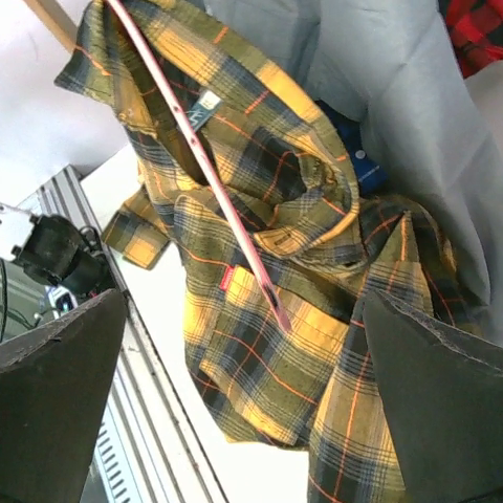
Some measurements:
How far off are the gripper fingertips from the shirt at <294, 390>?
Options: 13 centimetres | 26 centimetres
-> 26 centimetres
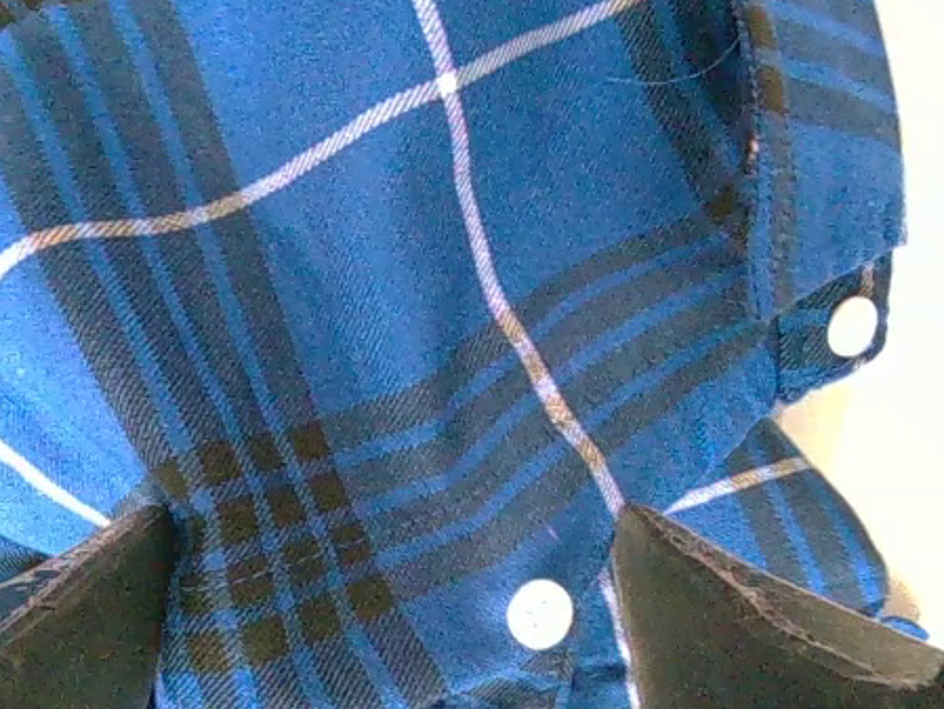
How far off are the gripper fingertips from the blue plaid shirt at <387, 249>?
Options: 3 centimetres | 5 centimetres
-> 5 centimetres
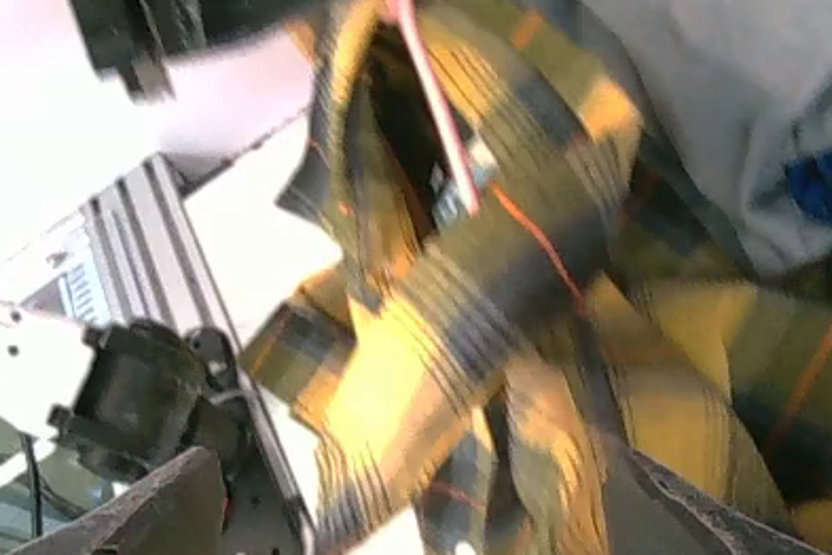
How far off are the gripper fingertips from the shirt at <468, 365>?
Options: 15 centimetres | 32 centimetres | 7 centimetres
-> 7 centimetres
